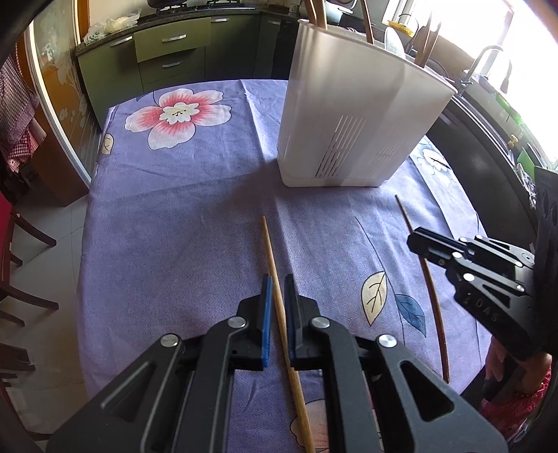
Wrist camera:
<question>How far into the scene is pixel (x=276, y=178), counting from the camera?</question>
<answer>Approximately 22.2 centimeters.</answer>
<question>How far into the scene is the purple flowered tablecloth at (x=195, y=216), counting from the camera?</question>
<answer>Approximately 18.8 centimeters.</answer>
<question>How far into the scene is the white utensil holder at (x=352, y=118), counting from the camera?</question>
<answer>Approximately 14.2 centimeters.</answer>
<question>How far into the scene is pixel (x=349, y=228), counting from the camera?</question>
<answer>Approximately 20.8 centimeters.</answer>
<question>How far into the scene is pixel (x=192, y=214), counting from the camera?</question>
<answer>Approximately 18.9 centimeters.</answer>
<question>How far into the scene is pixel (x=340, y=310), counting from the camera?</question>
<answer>Approximately 16.8 centimeters.</answer>
